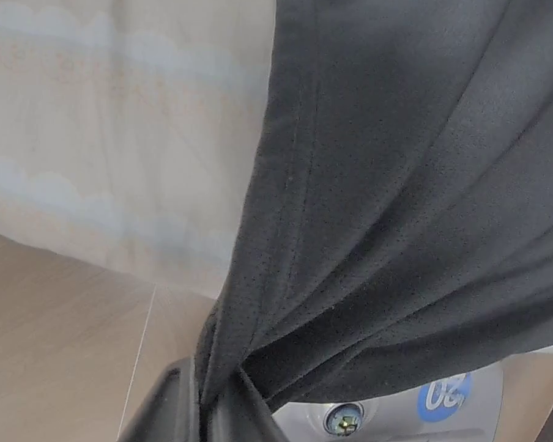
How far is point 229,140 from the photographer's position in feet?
0.435

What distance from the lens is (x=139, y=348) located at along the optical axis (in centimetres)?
53.0

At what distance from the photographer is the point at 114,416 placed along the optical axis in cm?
51.1

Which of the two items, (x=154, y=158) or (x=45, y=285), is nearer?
(x=154, y=158)

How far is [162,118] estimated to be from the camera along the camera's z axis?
0.410 ft

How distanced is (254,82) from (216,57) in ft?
0.067

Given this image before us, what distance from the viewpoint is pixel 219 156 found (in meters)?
0.132

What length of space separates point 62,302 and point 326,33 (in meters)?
0.604

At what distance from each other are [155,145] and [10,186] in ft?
0.244

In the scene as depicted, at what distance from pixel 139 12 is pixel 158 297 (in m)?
0.509

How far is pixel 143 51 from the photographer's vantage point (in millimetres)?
120

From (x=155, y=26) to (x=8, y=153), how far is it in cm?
9.2

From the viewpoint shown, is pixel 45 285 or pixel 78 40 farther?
pixel 45 285

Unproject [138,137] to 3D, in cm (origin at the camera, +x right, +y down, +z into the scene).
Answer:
(-5.8, -3.6, 12.4)

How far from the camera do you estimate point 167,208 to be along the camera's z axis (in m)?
0.131

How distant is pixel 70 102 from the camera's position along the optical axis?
11.5cm

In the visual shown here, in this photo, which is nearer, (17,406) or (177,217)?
(177,217)

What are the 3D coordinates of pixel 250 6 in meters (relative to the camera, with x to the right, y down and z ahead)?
(-0.008, -0.100, 0.130)

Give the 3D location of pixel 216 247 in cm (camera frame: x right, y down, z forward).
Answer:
(-2.6, 1.2, 13.9)

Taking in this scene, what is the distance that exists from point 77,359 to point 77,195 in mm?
550

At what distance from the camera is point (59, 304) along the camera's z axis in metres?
0.493
